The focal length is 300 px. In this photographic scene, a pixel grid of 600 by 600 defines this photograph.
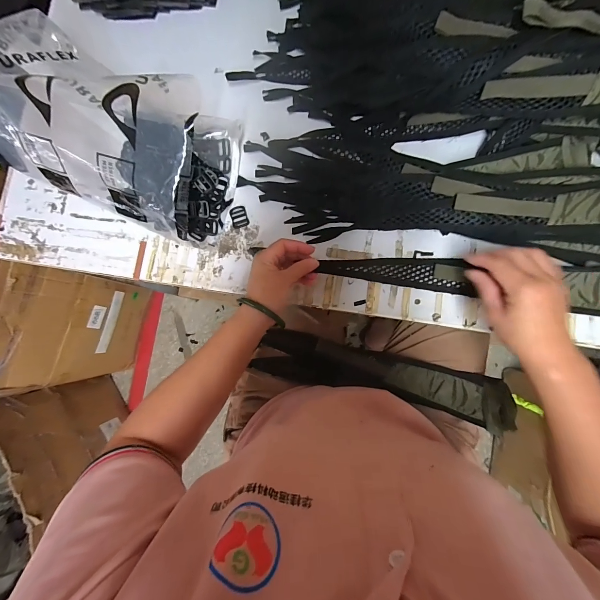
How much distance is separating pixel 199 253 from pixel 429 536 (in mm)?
433

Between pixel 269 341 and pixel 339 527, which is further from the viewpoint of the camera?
pixel 269 341

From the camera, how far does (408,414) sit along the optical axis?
0.413 m

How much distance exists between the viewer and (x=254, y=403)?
0.497 metres

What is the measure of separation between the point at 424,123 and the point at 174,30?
0.449m

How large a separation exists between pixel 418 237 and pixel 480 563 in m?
0.378

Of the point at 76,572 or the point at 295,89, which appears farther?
the point at 295,89

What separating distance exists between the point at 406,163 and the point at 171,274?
38.8cm

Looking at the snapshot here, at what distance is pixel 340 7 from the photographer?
0.465 m

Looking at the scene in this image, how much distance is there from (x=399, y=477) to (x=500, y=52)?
0.484 m

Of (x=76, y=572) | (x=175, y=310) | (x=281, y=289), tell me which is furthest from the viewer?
(x=175, y=310)

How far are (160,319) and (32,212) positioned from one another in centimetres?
74.4

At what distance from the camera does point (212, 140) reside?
467 mm

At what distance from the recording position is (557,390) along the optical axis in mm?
311

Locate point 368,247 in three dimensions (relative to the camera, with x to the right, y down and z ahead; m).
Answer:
(0.103, -0.079, 0.461)

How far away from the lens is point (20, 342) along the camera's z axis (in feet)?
2.364

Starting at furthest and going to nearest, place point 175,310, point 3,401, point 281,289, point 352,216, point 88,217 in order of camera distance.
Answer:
point 175,310
point 3,401
point 88,217
point 352,216
point 281,289

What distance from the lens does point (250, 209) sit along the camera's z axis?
47.8 cm

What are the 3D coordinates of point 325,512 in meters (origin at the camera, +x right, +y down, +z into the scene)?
(0.018, 0.150, 0.214)

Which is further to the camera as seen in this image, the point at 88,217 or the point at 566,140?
the point at 88,217

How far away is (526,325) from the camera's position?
1.045 ft

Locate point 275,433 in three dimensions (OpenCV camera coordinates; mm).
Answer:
(-23, 127, 288)

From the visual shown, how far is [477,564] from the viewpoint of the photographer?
7.57 inches
